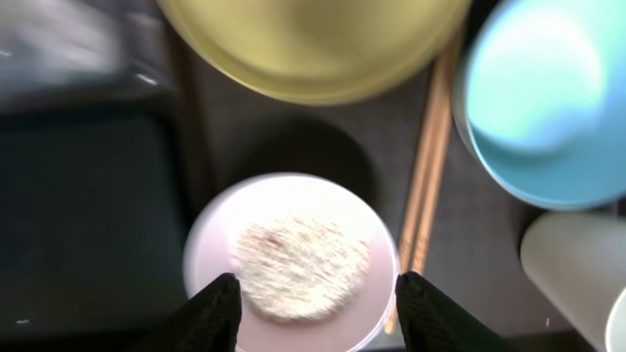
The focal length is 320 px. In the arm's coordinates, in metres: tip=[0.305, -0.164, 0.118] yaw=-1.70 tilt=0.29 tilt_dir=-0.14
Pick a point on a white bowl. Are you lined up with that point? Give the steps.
White bowl: at (275, 192)
Going straight down, the gripper lands at: (313, 200)
Error right in the picture: about -0.024 m
Error up in the picture: about 0.006 m
Picture right, in the arm's axes = (cos(yaw), sin(yaw)) = (cos(-1.70), sin(-1.70)) = (-0.129, -0.992)
Picture up, in the arm's axes = (-sin(yaw), cos(yaw)) = (0.992, -0.129)
Move = error right * picture right + error up * picture up = -0.024 * (-0.129, -0.992) + 0.006 * (0.992, -0.129) = (0.009, 0.023) m
New position = tip + move = (0.305, -0.164) + (0.009, 0.023) = (0.314, -0.141) m
Distance to move = sqrt(0.009^2 + 0.023^2) = 0.025 m
Lined up (within 0.02 m)? 0.025 >= 0.02, so no
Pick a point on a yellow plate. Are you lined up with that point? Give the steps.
Yellow plate: at (316, 52)
Going straight down, the gripper lands at: (313, 200)
Error right in the picture: about 0.002 m
Error up in the picture: about 0.093 m
Picture right, in the arm's axes = (cos(yaw), sin(yaw)) = (cos(-1.70), sin(-1.70)) = (-0.129, -0.992)
Picture up, in the arm's axes = (-sin(yaw), cos(yaw)) = (0.992, -0.129)
Move = error right * picture right + error up * picture up = 0.002 * (-0.129, -0.992) + 0.093 * (0.992, -0.129) = (0.092, -0.014) m
New position = tip + move = (0.305, -0.164) + (0.092, -0.014) = (0.397, -0.178) m
Distance to move = sqrt(0.092^2 + (-0.014)^2) = 0.093 m
Lined up (within 0.02 m)? 0.093 >= 0.02, so no
